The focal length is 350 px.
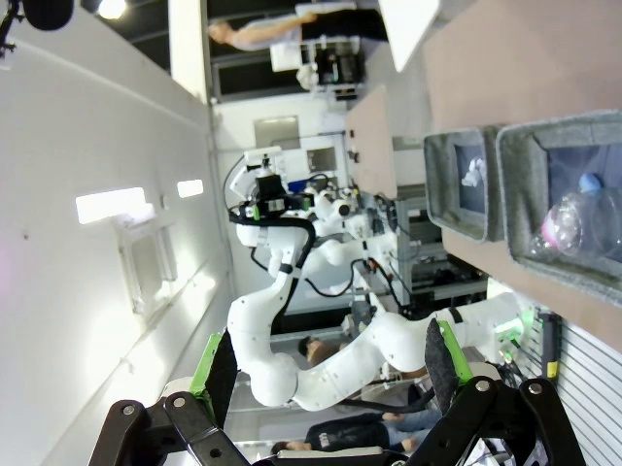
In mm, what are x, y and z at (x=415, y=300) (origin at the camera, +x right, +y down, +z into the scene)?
(602, 351, 1982)

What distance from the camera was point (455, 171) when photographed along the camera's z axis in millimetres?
838

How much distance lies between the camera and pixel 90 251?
2.00 m

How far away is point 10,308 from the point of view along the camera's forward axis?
47.22 inches

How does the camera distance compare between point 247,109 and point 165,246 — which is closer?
point 165,246

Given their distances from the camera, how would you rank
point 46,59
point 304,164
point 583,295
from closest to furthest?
point 583,295
point 46,59
point 304,164

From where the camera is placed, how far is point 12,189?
1.29 metres

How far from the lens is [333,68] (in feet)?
15.35

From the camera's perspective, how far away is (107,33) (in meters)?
2.26

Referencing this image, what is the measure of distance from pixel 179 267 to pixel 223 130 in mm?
3078

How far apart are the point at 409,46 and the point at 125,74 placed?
2561mm

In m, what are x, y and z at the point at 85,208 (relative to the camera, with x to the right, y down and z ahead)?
(-1.450, -0.201, 1.978)

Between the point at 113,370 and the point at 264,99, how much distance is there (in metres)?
5.05

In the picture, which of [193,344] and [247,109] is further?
[247,109]

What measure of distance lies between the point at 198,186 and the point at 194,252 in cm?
100.2

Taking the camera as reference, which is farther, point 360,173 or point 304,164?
point 304,164

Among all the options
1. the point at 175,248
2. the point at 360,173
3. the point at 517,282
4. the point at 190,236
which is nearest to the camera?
the point at 517,282

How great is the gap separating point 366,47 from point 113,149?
3470 millimetres

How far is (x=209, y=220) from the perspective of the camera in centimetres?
494.8

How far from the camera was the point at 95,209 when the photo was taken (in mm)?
2114

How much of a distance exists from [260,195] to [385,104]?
130.0 cm

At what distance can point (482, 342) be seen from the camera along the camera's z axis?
83.5 cm

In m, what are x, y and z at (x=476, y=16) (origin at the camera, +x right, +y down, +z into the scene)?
(0.344, -0.463, 0.580)
